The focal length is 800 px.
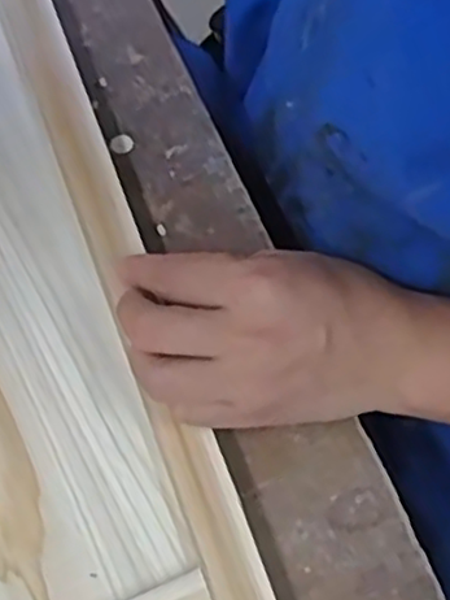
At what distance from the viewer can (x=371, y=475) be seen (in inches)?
15.46

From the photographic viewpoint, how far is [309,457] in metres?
0.396

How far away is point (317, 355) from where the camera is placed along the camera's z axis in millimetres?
360

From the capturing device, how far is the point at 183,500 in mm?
376

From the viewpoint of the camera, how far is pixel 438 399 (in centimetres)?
37.8

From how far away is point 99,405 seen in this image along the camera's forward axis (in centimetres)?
39.2

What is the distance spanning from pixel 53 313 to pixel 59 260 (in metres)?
0.030

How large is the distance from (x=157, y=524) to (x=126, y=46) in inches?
10.81

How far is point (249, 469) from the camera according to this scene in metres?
0.394

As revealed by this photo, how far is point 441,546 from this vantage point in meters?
0.483

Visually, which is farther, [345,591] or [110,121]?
[110,121]

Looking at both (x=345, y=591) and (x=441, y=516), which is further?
(x=441, y=516)

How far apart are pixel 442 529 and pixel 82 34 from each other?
1.215ft

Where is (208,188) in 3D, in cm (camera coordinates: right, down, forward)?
(-0.9, -6.0, 44.9)

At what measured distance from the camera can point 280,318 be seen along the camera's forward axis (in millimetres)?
345

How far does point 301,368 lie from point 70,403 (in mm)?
118

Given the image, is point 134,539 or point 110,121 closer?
point 134,539

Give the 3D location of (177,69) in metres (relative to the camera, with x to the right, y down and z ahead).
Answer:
(-0.027, -0.131, 0.477)

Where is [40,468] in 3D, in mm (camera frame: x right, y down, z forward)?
(-88, 81, 381)

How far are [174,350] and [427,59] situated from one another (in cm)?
15.7

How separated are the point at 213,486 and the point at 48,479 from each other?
0.079m
